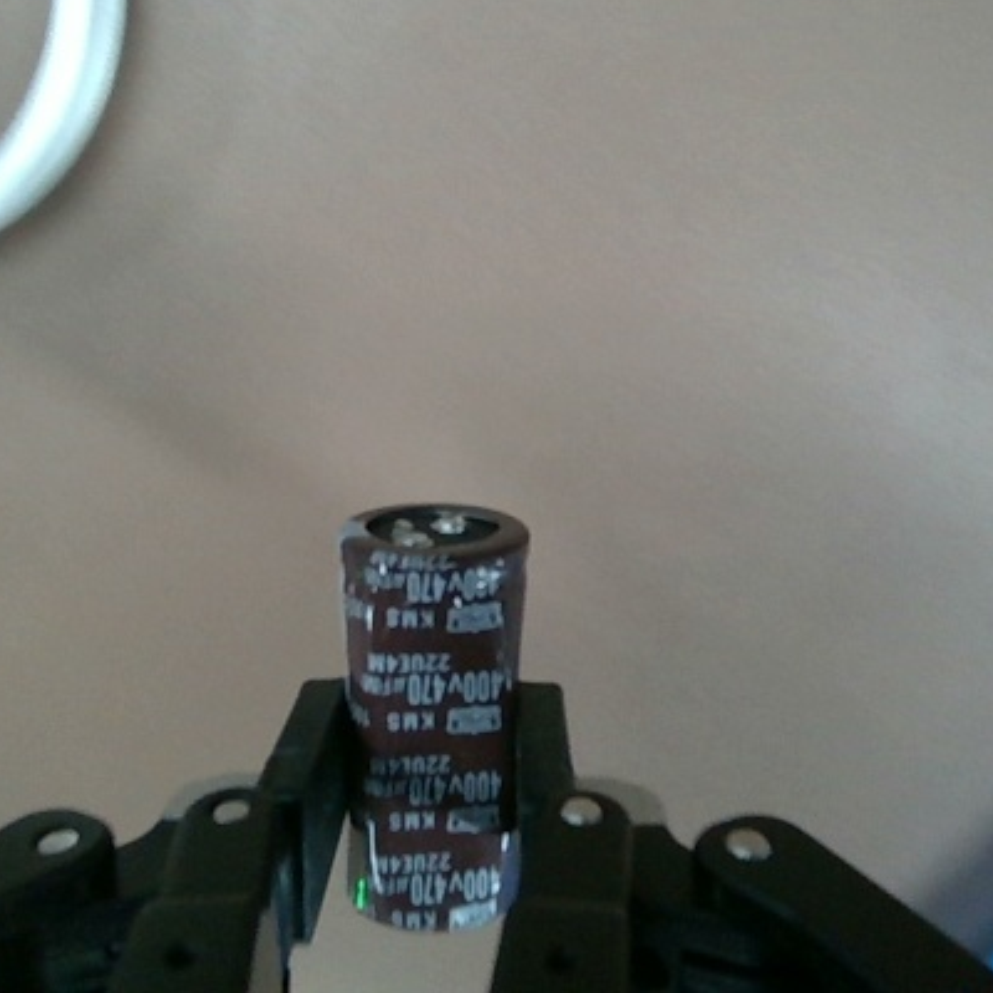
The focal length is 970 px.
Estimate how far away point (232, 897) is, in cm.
9.6
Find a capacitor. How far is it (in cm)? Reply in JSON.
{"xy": [435, 572], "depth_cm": 13.6}
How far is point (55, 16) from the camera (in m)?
0.24
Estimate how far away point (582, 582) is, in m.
0.30
